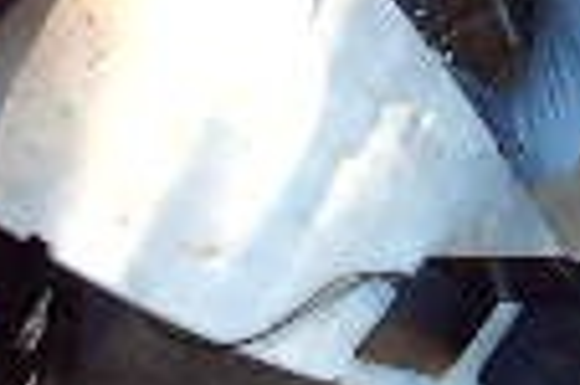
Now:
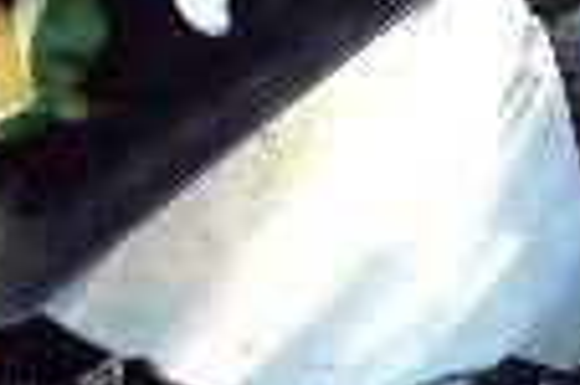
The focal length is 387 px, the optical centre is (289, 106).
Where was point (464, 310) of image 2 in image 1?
[336, 189]
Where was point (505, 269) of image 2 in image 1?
[374, 148]
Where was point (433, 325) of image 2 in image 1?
[308, 205]
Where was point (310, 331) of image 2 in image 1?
[174, 202]
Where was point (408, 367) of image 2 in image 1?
[298, 255]
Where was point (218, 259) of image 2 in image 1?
[74, 129]
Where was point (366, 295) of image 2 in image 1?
[217, 163]
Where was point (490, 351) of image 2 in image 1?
[400, 249]
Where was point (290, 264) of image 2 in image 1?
[133, 129]
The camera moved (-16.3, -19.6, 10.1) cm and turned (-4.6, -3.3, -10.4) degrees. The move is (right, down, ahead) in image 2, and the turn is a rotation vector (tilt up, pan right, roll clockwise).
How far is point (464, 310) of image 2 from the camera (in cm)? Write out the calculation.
In image 1: (336, 189)
Lens distortion: too large to triangulate
Depth: about 49.2 cm
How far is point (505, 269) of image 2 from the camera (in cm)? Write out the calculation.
In image 1: (374, 148)
Lens distortion: too large to triangulate
Depth: about 49.8 cm
